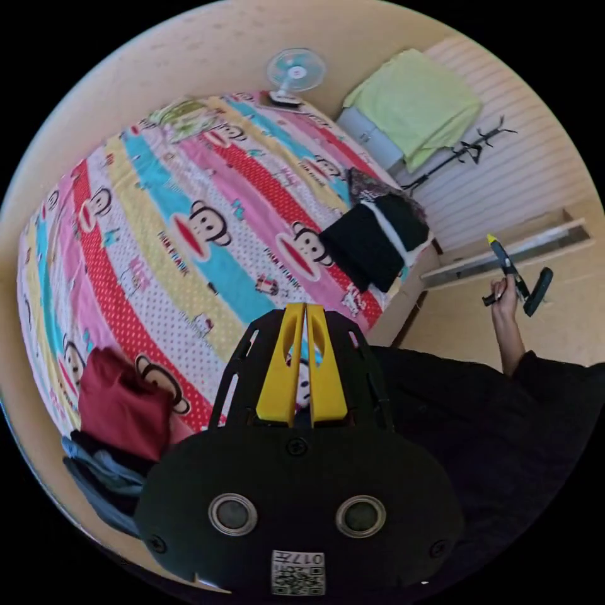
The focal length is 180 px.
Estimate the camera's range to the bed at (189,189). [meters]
About 0.466 meters
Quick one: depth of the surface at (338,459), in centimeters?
About 4.3 centimeters
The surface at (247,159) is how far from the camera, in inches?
About 22.1 inches
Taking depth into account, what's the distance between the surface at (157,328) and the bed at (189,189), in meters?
About 0.484 meters
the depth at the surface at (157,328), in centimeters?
About 38.2 centimeters
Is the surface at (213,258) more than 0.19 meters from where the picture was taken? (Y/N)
Y
